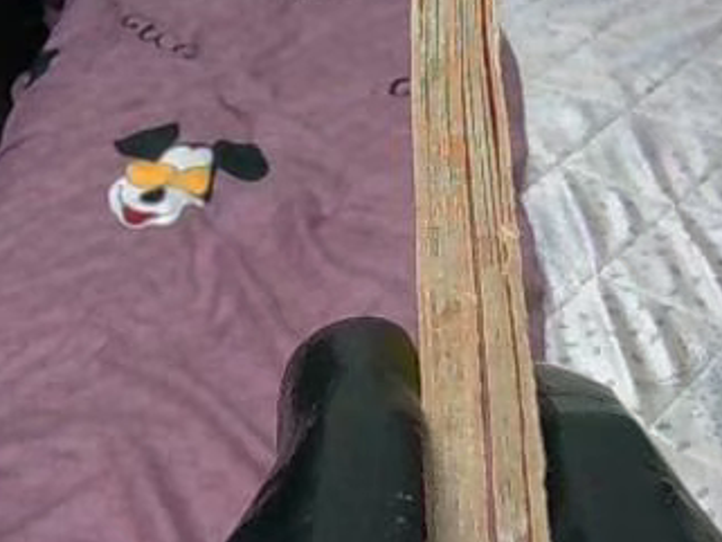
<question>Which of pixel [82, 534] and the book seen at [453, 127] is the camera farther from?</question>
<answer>pixel [82, 534]</answer>
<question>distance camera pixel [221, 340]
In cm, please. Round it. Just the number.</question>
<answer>55</answer>
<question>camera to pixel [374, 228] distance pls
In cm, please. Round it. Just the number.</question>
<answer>60</answer>
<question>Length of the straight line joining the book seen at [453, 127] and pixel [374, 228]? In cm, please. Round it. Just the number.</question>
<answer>50</answer>
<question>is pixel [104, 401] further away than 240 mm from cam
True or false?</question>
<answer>true</answer>
